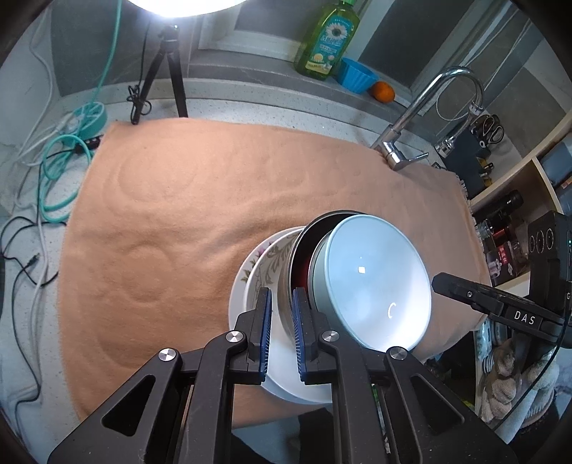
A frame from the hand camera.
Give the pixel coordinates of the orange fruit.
x=382, y=91
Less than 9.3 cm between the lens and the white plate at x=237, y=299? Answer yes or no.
no
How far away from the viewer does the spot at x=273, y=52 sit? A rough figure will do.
about 41 cm
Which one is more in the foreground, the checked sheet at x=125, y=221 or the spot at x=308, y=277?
not visible
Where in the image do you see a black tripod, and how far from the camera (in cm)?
x=176, y=80, 25 cm
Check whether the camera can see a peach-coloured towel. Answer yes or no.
yes
